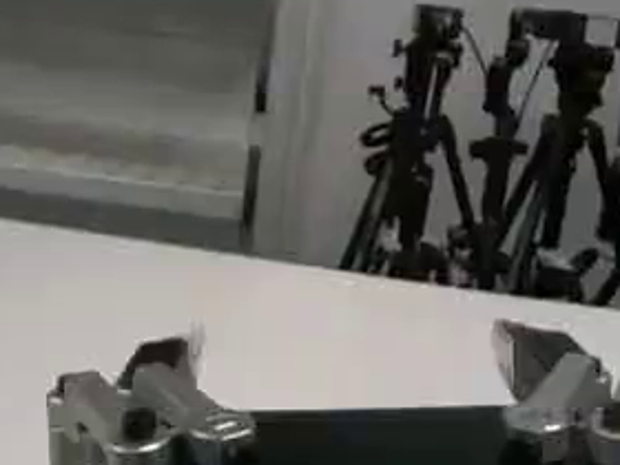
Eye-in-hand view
In the comparison between the spot at pixel 472,331 and the spot at pixel 147,52, the closer to the camera is the spot at pixel 472,331.
Straight-line distance, the spot at pixel 472,331 to the spot at pixel 182,74: 3.4 ft.
The camera depth at the spot at pixel 426,85 is 3.8 ft.
Seen from the camera, the spot at pixel 9,34 lies at a depth of 4.8 ft.
